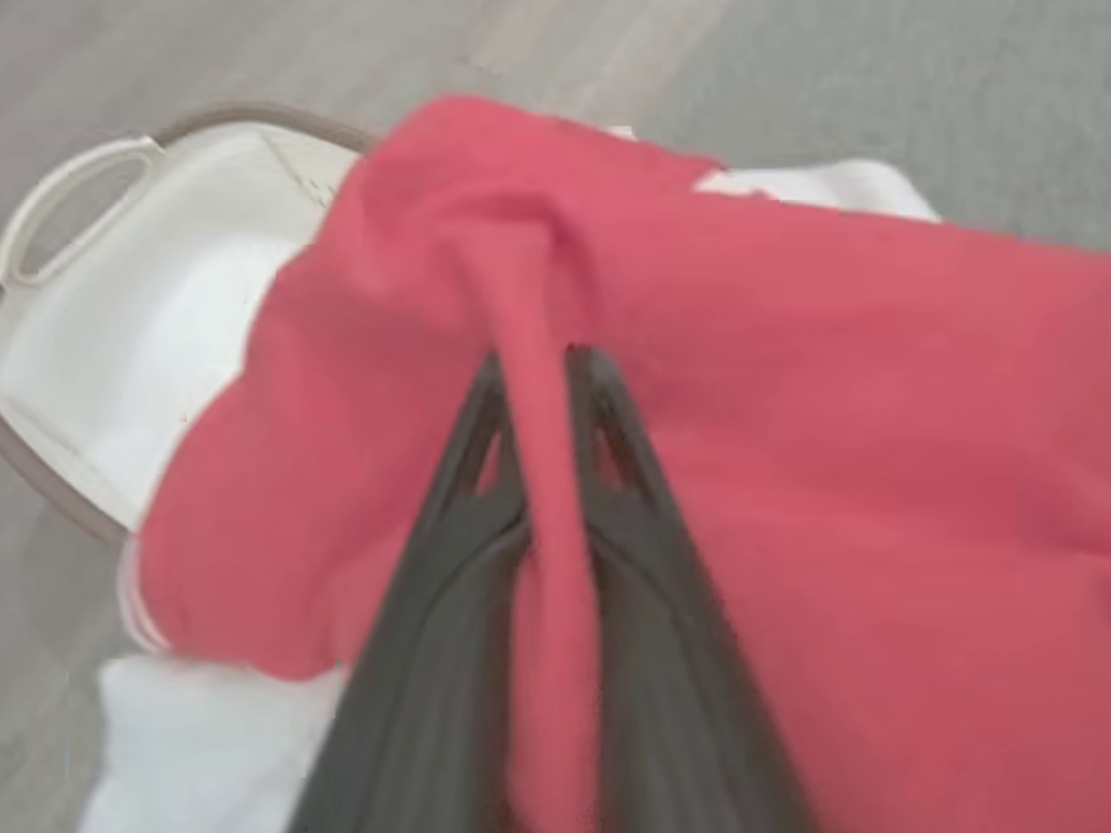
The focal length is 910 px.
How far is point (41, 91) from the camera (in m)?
0.830
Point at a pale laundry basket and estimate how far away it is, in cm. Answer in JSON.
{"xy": [73, 197], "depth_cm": 54.8}
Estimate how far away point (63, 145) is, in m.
0.786
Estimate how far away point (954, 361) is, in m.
0.118
